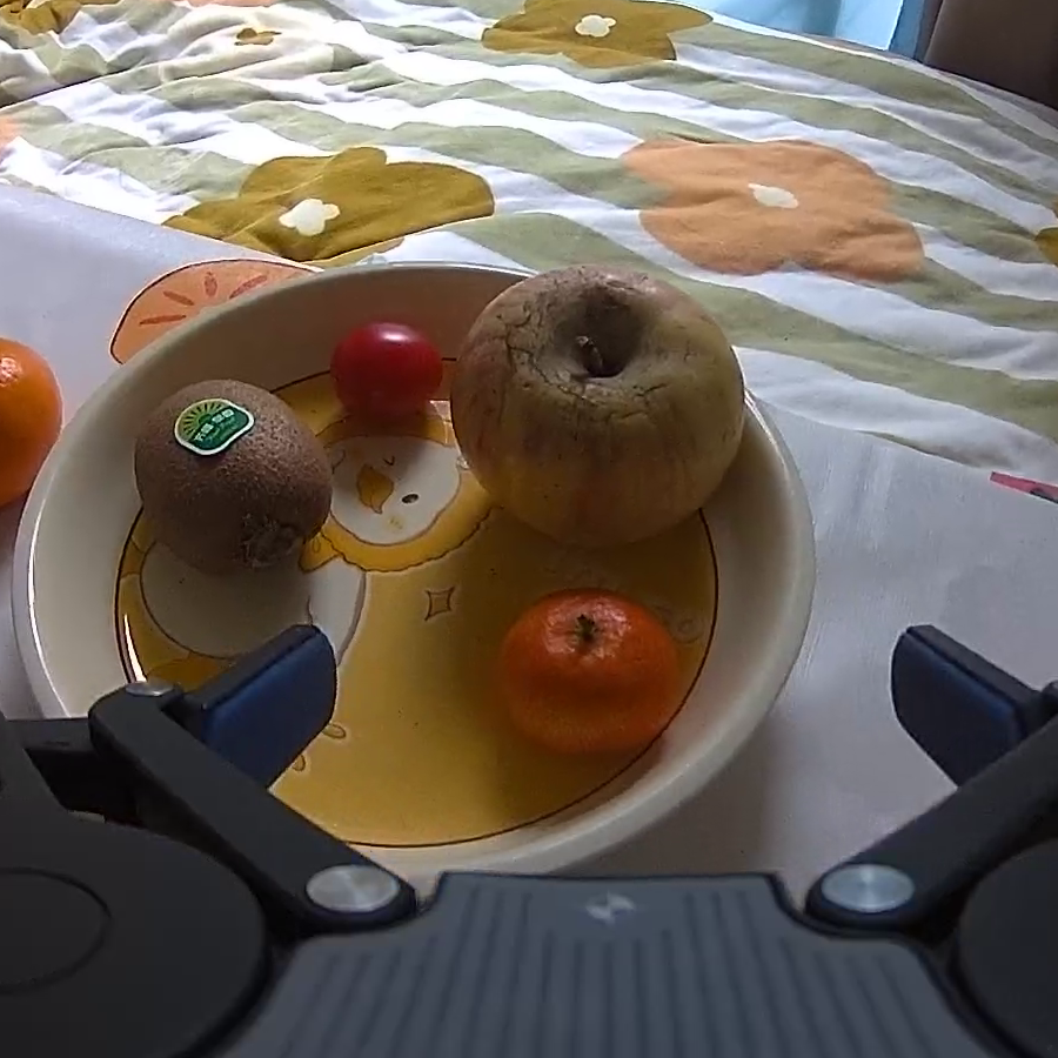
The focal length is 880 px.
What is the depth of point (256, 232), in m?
0.70
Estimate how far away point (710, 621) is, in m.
0.22
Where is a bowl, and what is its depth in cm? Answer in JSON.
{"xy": [416, 577], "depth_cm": 22.3}
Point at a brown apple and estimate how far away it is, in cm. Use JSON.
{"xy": [598, 397], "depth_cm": 19.7}
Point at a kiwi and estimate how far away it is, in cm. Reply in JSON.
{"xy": [240, 503], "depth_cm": 19.6}
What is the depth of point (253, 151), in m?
0.81
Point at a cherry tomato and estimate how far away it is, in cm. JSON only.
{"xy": [383, 365], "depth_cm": 25.1}
